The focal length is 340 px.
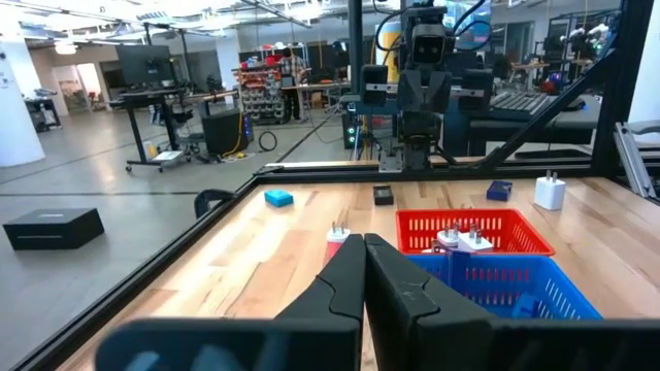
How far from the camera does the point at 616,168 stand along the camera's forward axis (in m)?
0.633

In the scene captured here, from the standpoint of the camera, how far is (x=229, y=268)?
0.455m

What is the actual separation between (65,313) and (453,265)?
6.735 feet

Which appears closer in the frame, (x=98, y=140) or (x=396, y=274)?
(x=396, y=274)

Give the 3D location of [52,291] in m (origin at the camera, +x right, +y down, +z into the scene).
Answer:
(-1.579, 0.577, 1.856)

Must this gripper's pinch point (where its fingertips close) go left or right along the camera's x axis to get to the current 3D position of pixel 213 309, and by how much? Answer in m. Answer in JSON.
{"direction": "left", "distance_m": 0.145}

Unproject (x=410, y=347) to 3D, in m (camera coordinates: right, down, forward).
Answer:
(0.014, 0.029, 0.061)

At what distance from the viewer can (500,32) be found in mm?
4120

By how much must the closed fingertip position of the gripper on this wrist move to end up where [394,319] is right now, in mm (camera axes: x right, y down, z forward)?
(3, 9, -39)

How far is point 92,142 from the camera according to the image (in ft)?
15.906

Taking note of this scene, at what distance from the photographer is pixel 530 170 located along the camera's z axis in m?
0.674

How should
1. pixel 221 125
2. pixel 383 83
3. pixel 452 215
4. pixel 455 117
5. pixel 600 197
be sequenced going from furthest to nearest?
pixel 221 125 > pixel 455 117 > pixel 600 197 > pixel 383 83 > pixel 452 215

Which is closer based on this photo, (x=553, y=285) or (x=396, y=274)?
(x=396, y=274)

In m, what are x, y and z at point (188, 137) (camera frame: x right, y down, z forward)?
(-1.763, -0.621, 4.054)

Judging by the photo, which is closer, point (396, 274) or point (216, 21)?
point (396, 274)

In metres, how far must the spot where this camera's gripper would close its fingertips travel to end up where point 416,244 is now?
0.358

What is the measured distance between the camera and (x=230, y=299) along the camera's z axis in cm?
39.2

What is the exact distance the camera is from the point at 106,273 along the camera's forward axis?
197.9 centimetres

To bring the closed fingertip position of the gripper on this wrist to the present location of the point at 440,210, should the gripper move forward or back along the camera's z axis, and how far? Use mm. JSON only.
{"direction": "forward", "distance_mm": 329}

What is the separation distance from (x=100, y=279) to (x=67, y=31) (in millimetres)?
4255

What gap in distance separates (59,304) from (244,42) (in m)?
3.991

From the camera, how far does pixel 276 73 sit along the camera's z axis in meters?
4.737

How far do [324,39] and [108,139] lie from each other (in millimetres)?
3502

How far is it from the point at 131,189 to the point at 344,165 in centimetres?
333.0

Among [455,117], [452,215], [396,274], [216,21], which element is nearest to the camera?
[396,274]

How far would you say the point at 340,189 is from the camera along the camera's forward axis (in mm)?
709

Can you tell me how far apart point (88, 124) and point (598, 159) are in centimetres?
629.1
